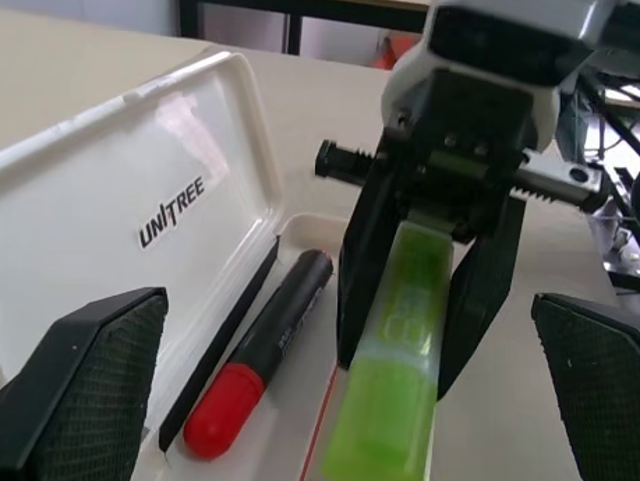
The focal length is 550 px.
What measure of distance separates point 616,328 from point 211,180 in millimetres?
205

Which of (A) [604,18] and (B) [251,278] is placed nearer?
(A) [604,18]

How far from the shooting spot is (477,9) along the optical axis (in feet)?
0.460

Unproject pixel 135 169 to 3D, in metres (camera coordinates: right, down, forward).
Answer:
(-0.068, -0.026, 0.203)

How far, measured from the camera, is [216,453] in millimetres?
184

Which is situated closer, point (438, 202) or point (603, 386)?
point (603, 386)

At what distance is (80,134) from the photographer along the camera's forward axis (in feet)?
0.570

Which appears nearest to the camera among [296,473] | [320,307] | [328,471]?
[328,471]

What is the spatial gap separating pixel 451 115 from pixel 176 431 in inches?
5.55

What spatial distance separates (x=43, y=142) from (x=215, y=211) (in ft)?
0.347

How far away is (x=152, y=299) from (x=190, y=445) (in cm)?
10.8

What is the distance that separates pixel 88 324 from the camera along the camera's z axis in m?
0.076

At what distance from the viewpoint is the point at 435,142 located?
167 millimetres

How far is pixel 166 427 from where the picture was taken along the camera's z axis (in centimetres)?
19.1

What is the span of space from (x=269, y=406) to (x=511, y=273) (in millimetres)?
102

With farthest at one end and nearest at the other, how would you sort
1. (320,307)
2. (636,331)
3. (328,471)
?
(320,307), (328,471), (636,331)

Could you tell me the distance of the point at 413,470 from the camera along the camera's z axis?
0.131 metres

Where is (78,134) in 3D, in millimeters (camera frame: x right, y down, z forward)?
(-75, -33, 173)

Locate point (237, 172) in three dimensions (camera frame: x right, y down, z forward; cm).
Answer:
(-4.2, -3.5, 28.4)

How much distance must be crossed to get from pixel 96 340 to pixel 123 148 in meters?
0.140

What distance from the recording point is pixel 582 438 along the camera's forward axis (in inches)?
3.28

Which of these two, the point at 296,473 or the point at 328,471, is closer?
the point at 328,471

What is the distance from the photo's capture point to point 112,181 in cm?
19.1
